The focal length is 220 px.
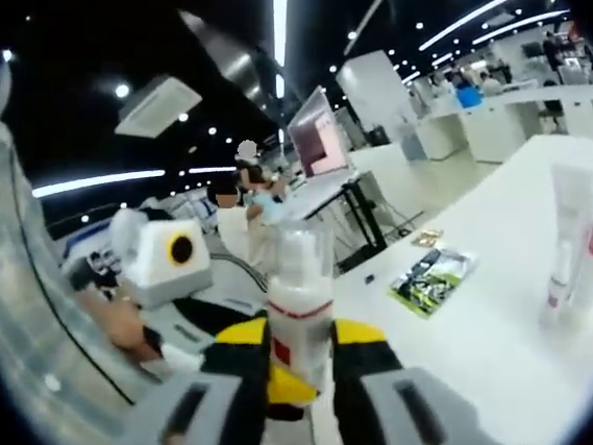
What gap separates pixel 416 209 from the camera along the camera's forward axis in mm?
1938

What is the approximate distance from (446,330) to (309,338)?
255mm

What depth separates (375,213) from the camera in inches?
81.86

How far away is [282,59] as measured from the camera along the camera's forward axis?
8.197 feet

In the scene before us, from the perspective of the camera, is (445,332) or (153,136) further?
(153,136)

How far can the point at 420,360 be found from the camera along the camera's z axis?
20.9 centimetres

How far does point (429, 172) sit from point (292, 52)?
2.932 meters

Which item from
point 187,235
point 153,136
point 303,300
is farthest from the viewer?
point 153,136

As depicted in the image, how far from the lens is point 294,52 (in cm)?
286.8

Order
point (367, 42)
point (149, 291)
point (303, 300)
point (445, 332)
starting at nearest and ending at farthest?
1. point (303, 300)
2. point (149, 291)
3. point (445, 332)
4. point (367, 42)

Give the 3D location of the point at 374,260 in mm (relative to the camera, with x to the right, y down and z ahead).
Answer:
(184, 89, 487)

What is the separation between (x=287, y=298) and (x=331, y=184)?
19.30 inches

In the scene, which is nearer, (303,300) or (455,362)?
(303,300)

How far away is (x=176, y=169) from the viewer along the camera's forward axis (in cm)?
483.3

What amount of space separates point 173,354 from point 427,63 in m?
6.369

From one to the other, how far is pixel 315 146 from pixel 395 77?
442.3 centimetres

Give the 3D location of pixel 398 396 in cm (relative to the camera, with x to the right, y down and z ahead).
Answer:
(2.9, 5.0, 4.3)

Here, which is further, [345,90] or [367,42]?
[345,90]

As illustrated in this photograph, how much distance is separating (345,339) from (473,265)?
0.347 metres

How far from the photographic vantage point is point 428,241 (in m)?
0.422

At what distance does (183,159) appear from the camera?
15.402ft

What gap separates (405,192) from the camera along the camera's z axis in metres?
1.882

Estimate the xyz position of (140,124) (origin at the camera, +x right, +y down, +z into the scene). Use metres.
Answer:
(-1.906, -1.193, 1.950)
